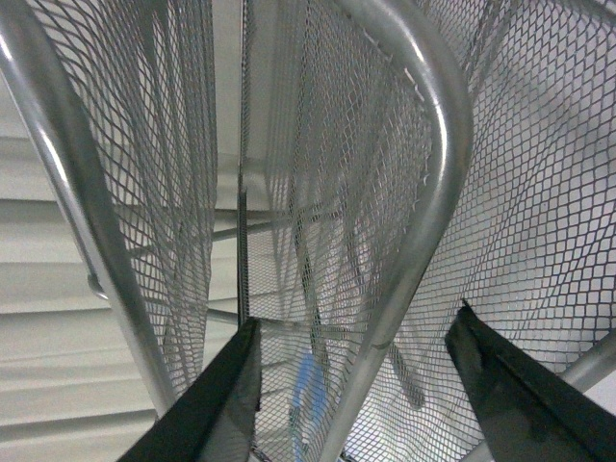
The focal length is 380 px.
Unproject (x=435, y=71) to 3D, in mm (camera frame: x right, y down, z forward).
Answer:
(21, -27, 62)

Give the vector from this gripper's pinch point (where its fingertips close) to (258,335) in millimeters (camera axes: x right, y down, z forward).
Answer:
(-20, 2, -5)

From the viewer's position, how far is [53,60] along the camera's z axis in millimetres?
51

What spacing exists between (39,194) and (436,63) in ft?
1.441

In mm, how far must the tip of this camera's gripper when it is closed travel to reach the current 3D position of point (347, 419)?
42

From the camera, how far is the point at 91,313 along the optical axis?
533mm

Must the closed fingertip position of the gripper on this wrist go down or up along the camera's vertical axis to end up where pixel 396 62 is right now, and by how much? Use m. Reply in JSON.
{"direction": "up", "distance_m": 0.052}

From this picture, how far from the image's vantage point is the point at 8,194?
38.5 cm

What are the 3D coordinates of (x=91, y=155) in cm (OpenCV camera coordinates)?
(-3.1, -1.2, 5.5)

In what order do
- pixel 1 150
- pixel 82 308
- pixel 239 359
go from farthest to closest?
pixel 82 308 → pixel 1 150 → pixel 239 359

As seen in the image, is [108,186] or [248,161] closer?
[108,186]

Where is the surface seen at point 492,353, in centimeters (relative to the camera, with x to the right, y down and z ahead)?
(3.9, 2.5, 8.0)

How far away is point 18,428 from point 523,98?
94.4 cm

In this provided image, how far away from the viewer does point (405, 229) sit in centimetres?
7.5

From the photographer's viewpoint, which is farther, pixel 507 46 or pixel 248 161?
pixel 248 161

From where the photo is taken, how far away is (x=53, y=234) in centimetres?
41.1

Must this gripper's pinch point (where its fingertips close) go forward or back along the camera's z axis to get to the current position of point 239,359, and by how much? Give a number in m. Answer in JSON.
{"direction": "back", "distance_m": 0.019}

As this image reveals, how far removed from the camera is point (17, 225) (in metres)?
0.403

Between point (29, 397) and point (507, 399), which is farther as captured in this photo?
point (29, 397)

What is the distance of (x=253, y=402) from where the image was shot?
0.295ft

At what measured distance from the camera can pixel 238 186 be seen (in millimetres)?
410

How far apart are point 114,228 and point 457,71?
0.205 ft

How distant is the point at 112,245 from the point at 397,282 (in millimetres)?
55

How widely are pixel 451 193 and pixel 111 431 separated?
943 millimetres

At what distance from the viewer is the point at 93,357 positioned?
0.621 m

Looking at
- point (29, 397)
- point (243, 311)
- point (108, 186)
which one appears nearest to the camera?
point (108, 186)

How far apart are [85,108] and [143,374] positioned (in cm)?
6.2
